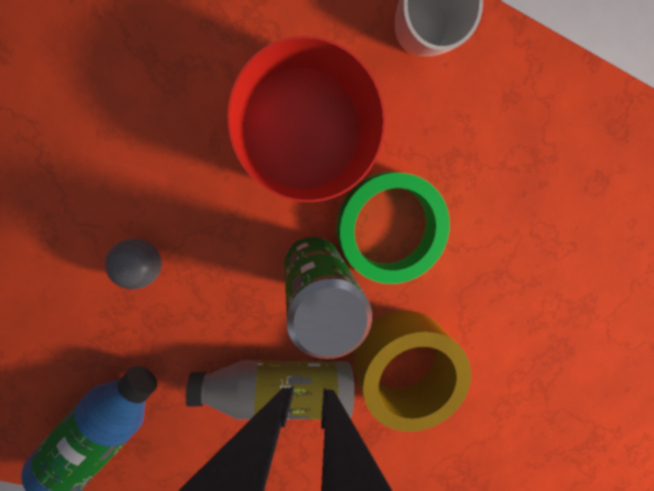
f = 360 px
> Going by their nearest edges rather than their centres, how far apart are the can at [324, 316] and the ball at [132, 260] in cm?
10.5 centimetres
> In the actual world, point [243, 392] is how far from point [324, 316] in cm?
14.9 centimetres
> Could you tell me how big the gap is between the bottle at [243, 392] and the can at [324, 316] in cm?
6.8 centimetres
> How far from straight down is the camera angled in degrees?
15 degrees
